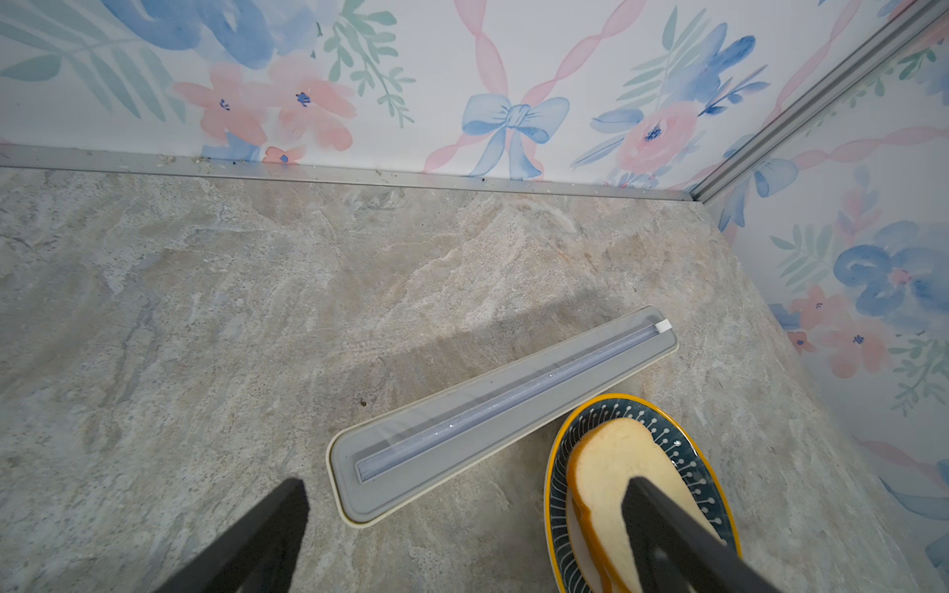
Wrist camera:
What's the planar correction from the current tool axis to the plate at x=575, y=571?
a: left 8 centimeters, up 20 centimeters
b: right 8 centimeters, down 20 centimeters
c: left 8 centimeters, down 20 centimeters
d: right 8 centimeters, up 20 centimeters
Answer:
b
